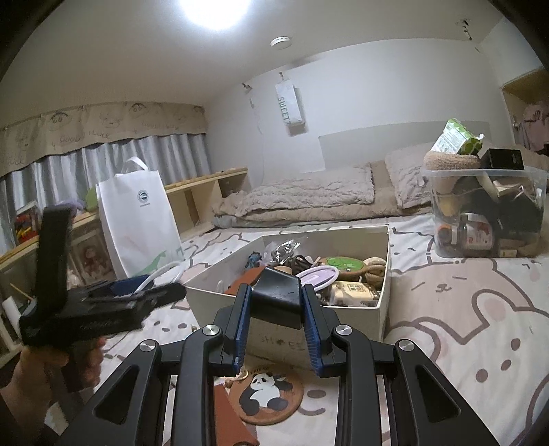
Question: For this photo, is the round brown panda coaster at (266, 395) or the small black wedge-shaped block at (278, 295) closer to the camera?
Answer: The small black wedge-shaped block is the nearer one.

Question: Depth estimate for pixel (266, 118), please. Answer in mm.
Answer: Around 1273 mm.

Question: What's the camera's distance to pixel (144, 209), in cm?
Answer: Approximately 59.4 cm.

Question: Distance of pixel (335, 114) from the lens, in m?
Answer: About 1.086 m.

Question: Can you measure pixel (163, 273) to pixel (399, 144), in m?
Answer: The distance is about 1.312 m.

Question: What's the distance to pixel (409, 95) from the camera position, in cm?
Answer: Its depth is about 83.8 cm.

